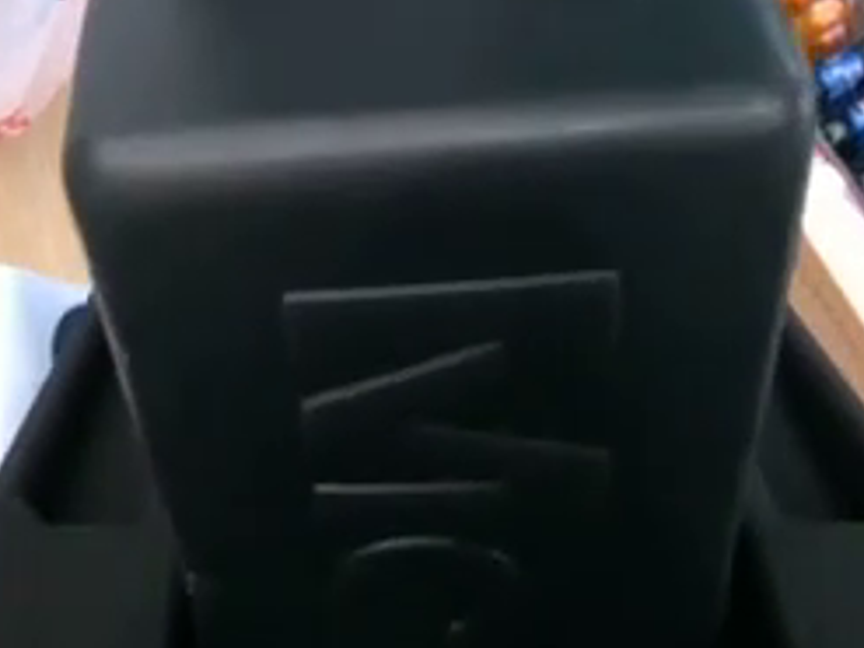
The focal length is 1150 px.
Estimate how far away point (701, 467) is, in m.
0.06
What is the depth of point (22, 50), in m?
0.25
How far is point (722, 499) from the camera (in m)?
0.06
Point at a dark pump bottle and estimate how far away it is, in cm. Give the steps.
Pixel: (445, 124)
Endpoints: (68, 168), (806, 168)
Apparent span = 806 - 68 = 738 px
Physical span ~ 3.5 cm
Distance = focal length * physical span / apparent span = 1150 * 3.5 / 738 = 5.5 cm
